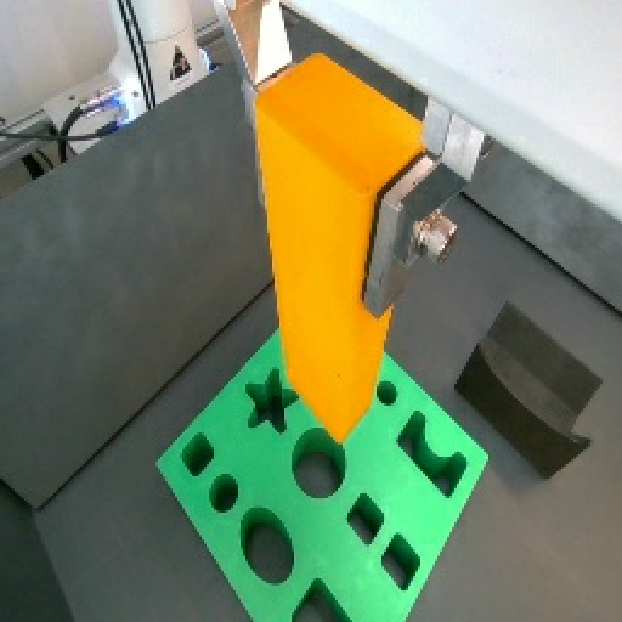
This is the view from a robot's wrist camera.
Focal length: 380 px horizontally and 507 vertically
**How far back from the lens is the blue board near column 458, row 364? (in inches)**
No blue board in view, so I can't say.

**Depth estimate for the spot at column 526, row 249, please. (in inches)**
22.6 inches

